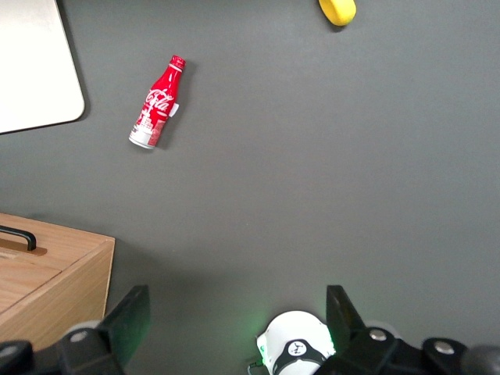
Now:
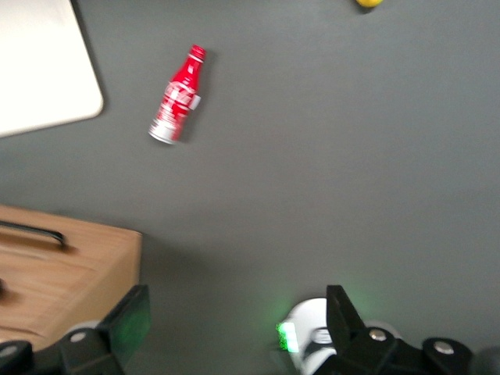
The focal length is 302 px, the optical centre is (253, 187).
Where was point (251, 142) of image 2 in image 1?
[228, 150]
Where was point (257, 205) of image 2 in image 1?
[233, 212]
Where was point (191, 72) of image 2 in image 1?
[170, 80]
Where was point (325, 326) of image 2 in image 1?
[300, 338]
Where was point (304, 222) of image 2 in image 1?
[279, 231]
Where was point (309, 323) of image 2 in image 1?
[284, 336]
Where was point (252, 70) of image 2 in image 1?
[230, 81]
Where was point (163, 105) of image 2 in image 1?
[144, 112]
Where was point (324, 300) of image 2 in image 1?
[300, 313]
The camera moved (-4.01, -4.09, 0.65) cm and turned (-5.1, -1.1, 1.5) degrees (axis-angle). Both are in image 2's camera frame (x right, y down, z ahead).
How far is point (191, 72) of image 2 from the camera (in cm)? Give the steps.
In image 1: (170, 80)
Lens distortion: small
With the camera's turn undone = (170, 80) rotated by (5.1, 1.1, -1.5) degrees = (170, 52)
Disparity in x = 170 - 191 = -21 px
Pixels from centre = 170 - 253 = -83 px
Depth = (focal length × move right - pixels from centre × move ahead) / disparity = (302 × (-4.01) - (-83) × 0.65) / (-21) = (-1211.02 - (-53.95)) / (-21) = -1157.07 / (-21) = 55.1 cm
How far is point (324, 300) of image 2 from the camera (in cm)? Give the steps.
In image 1: (300, 313)
Lens distortion: small
With the camera's turn undone = (300, 313) rotated by (5.1, 1.1, -1.5) degrees = (307, 282)
Disparity in y = 282 - 300 = -18 px
Pixels from centre = 282 - 187 = 95 px
Depth = (focal length × move down - pixels from centre × move ahead) / disparity = (302 × (-4.09) - 95 × 0.65) / (-18) = (-1235.18 - 61.75) / (-18) = -1296.93 / (-18) = 72.1 cm
